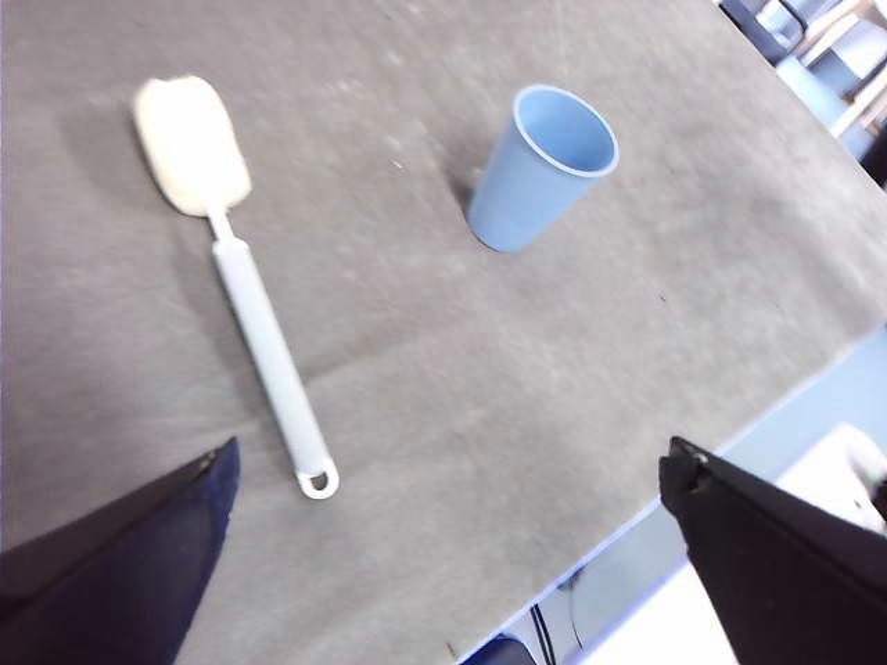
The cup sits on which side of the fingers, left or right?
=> From what I can see, right.
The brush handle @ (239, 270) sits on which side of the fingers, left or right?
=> From what I can see, left.
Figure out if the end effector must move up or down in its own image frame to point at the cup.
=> Up in the wrist-cam view.
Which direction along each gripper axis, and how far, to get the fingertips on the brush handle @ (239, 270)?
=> You'd move 0.127 m to the left, 0.024 m down and 0.246 m forward.
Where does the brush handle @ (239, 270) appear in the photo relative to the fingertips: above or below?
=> The brush handle @ (239, 270) appears above the fingertips in the photo.
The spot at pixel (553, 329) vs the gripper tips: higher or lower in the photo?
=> In the photo, the spot at pixel (553, 329) appears higher than the gripper tips.
